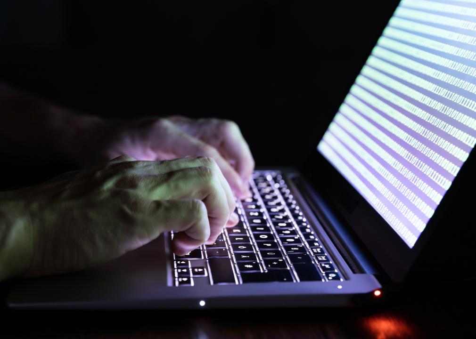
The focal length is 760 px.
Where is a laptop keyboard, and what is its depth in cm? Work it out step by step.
Position in the image: (260, 244)
Edge pixels: (173, 270), (312, 228)
Size in the image = sqrt((312 - 173)^2 + (270 - 228)^2) = 145 px
True size ≈ 10.7 cm
Depth = focal length * true size / size in the image = 760 * 10.7 / 145 = 56.1 cm
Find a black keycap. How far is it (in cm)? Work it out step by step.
Position in the image: (267, 277)
Edge pixels: (241, 278), (290, 275)
Size in the image = sqrt((290 - 241)^2 + (278 - 275)^2) = 49 px
True size ≈ 3.3 cm
Depth = focal length * true size / size in the image = 760 * 3.3 / 49 = 51.2 cm
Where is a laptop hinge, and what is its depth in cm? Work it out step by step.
Position in the image: (338, 231)
Edge pixels: (294, 176), (372, 273)
Size in the image = sqrt((372 - 294)^2 + (273 - 176)^2) = 124 px
True size ≈ 9.7 cm
Depth = focal length * true size / size in the image = 760 * 9.7 / 124 = 59.5 cm
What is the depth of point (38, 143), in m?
0.726
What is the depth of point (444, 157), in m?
0.518
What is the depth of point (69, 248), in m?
0.490
